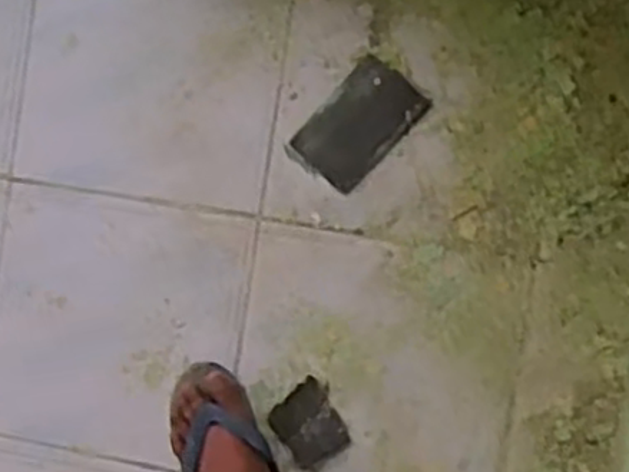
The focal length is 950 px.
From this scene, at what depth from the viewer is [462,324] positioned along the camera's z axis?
104.0 centimetres

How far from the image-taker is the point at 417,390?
1048mm

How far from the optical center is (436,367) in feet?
3.42

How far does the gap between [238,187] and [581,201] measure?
1.192 feet

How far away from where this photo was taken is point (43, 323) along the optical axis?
3.502 feet

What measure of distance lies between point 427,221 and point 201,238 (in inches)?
9.80

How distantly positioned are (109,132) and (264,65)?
7.52 inches

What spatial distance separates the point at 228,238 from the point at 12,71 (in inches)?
12.31

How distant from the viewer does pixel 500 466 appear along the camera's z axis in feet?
3.44

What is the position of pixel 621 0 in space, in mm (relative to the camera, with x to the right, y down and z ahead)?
(313, -242, 1008)

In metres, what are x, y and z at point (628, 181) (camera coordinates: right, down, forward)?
(0.324, -0.057, 1.019)

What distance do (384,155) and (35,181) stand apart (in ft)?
1.29

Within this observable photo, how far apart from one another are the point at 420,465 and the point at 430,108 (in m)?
0.39

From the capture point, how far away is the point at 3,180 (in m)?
1.05

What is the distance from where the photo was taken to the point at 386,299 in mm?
1041

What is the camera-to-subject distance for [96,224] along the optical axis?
1062 mm

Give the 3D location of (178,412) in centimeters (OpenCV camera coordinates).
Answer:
(-14.9, 19.3, 103.1)

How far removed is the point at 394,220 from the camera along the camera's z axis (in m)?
1.04
